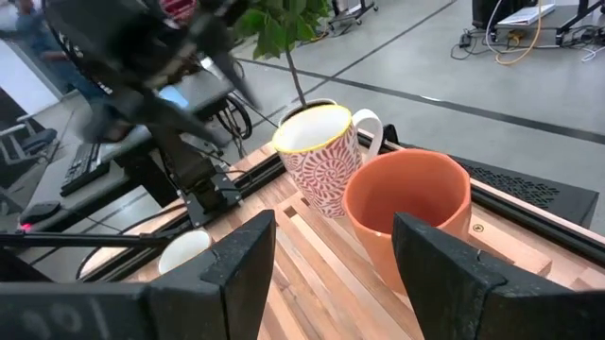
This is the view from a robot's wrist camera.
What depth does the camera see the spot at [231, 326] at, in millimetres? 64
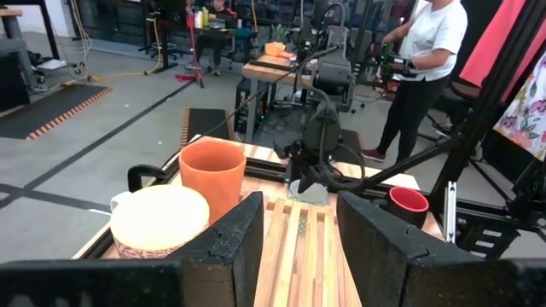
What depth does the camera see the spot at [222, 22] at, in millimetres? 3954
